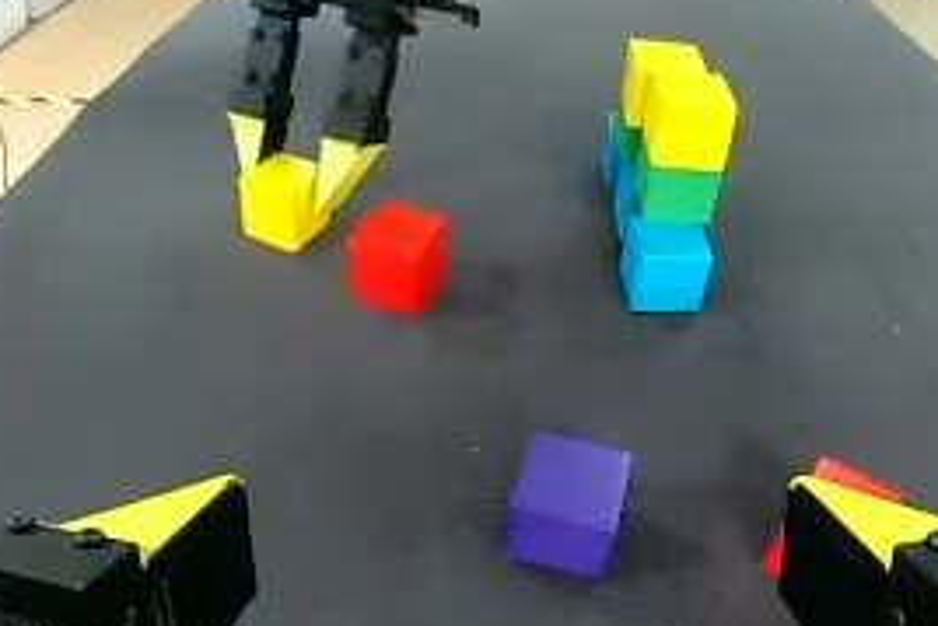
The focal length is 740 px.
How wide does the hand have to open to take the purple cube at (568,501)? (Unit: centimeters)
3.0cm or so.
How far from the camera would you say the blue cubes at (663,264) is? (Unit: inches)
Roughly 11.5in.
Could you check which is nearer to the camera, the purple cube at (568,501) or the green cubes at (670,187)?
Closer: the purple cube
